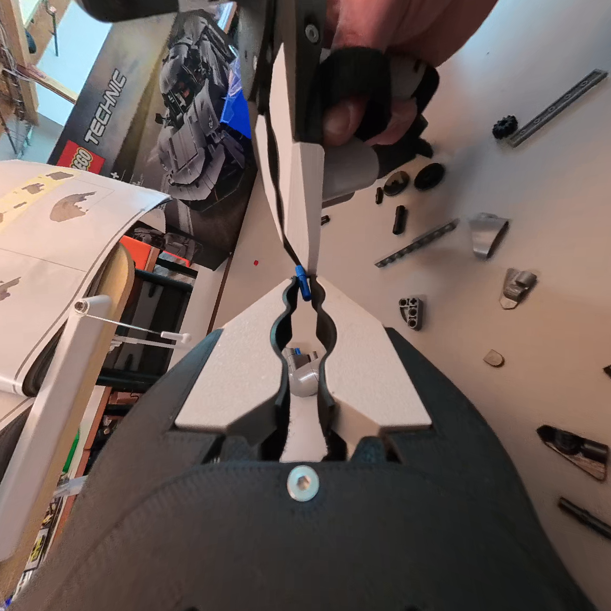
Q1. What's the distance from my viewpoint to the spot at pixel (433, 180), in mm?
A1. The distance from the camera to the spot at pixel (433, 180) is 207 mm.

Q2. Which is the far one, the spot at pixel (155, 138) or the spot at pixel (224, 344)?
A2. Of the spot at pixel (155, 138) and the spot at pixel (224, 344), the one with the larger depth is the spot at pixel (155, 138).

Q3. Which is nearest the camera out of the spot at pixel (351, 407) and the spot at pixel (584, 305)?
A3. Comparing the spot at pixel (351, 407) and the spot at pixel (584, 305), the smaller distance from the camera belongs to the spot at pixel (351, 407).

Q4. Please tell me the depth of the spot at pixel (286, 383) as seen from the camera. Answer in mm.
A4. Relative to the camera, the spot at pixel (286, 383) sits at a depth of 75 mm.

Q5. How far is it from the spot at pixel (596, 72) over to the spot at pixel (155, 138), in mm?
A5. The distance separating the spot at pixel (596, 72) and the spot at pixel (155, 138) is roughly 492 mm.

